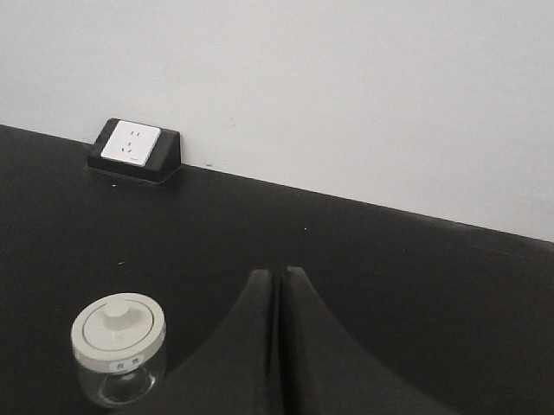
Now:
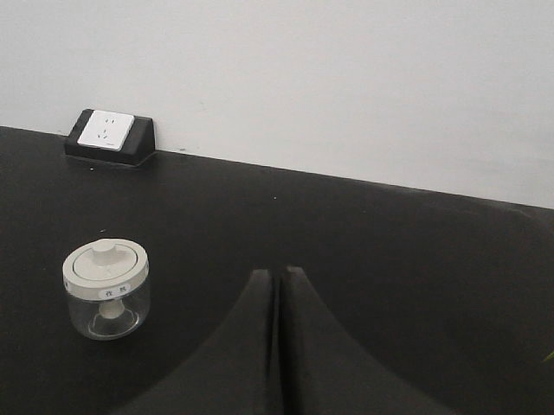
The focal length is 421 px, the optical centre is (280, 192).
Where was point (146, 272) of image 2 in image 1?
[162, 338]
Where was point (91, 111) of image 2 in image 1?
[116, 120]
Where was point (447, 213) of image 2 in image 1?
[496, 257]
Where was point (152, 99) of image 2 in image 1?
[180, 112]
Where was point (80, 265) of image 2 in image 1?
[91, 329]
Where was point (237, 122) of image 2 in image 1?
[268, 140]
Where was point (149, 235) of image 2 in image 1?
[169, 271]
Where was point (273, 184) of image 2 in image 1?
[303, 211]
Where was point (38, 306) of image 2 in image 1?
[47, 357]
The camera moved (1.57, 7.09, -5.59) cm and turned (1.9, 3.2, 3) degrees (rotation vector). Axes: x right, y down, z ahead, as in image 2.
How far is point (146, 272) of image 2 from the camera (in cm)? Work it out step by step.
Same point in image 1: (162, 338)
Lens distortion: small
Corrected for the turn = (162, 338) rotated by (-1.9, -3.2, -3) degrees = (143, 363)
Disparity in y = 363 - 272 = 91 px
Pixels from centre = 363 - 192 = 171 px
Depth = (focal length × move down - pixels from centre × move ahead) / disparity = (421 × 7.09 - 171 × (-5.59)) / 91 = (2984.89 - (-955.89)) / 91 = 3940.78 / 91 = 43.3 cm
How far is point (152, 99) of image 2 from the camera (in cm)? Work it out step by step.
Same point in image 1: (180, 112)
Lens distortion: small
Corrected for the turn = (180, 112) rotated by (-1.9, -3.2, -3) degrees = (152, 131)
Disparity in y = 131 - 99 = 32 px
Pixels from centre = 131 - 192 = -61 px
Depth = (focal length × move down - pixels from centre × move ahead) / disparity = (421 × 7.09 - (-61) × (-5.59)) / 32 = (2984.89 - 340.99) / 32 = 2643.9 / 32 = 82.6 cm
